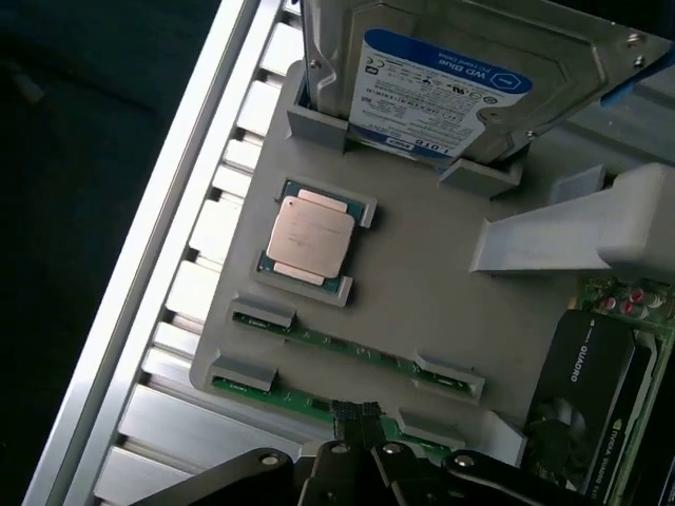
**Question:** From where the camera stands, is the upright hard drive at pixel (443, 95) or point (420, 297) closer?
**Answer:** The upright hard drive at pixel (443, 95)

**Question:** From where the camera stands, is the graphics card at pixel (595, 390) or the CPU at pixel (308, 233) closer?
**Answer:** The graphics card

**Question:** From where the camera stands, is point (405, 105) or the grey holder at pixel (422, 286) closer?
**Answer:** Point (405, 105)

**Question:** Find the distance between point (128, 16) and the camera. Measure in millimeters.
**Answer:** Approx. 1107 millimeters

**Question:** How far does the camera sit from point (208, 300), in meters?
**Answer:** Approx. 0.250 meters

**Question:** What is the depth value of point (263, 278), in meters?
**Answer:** Approx. 0.235 meters

